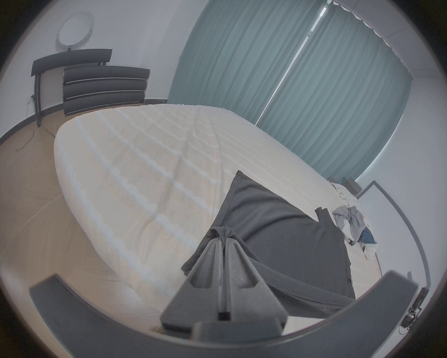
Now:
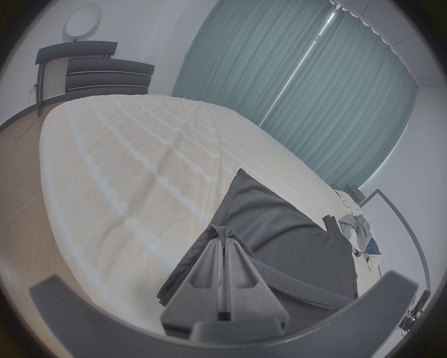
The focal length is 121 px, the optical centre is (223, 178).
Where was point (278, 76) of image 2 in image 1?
[272, 75]
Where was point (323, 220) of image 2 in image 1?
[315, 213]
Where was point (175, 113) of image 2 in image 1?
[178, 122]
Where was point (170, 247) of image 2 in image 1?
[191, 233]
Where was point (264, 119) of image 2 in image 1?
[259, 117]
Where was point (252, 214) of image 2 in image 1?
[249, 207]
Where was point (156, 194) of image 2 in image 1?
[175, 195]
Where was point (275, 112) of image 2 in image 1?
[270, 110]
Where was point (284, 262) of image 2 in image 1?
[276, 243]
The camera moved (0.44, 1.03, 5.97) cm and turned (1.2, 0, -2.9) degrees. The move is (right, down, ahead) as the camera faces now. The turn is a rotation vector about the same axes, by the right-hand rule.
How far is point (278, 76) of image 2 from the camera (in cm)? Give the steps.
Match in image 1: (272, 75)
Lens distortion: too large to triangulate
Depth ≈ 111.1 cm
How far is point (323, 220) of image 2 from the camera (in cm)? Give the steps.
Match in image 1: (315, 213)
Lens distortion: too large to triangulate
Depth ≈ 36.8 cm
